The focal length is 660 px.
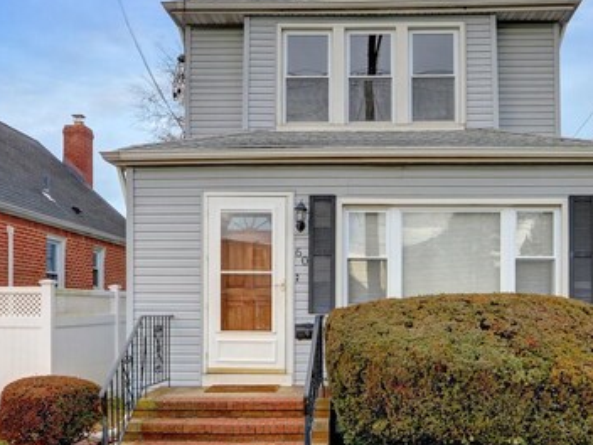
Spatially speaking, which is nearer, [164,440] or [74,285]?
[164,440]

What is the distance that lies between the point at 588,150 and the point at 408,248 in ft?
8.27

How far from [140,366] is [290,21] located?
5.25 meters

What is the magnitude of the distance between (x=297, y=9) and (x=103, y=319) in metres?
5.98

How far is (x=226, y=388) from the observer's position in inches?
315

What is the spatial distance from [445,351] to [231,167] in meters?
3.86

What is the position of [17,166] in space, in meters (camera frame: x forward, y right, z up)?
(15.74, -6.31, 1.31)

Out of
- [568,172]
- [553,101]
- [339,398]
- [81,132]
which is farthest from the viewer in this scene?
[81,132]

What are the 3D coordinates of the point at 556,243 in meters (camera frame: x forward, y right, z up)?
(8.08, 3.26, -0.27)

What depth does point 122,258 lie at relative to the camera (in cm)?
1924

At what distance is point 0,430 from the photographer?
7566 mm

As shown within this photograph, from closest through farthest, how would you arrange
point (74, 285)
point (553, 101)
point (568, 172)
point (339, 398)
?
1. point (339, 398)
2. point (568, 172)
3. point (553, 101)
4. point (74, 285)

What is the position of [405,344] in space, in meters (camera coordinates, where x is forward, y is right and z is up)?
(6.12, 1.01, -1.13)

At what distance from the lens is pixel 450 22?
9451 millimetres

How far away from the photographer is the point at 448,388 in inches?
232

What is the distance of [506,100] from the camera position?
31.5 ft

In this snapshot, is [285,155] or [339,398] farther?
[285,155]

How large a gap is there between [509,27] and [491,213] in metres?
3.23

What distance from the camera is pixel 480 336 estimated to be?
20.3ft

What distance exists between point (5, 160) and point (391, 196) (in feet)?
33.8

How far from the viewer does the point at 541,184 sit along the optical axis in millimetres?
8075

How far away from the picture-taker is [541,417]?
5.74m

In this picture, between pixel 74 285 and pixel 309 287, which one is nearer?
pixel 309 287
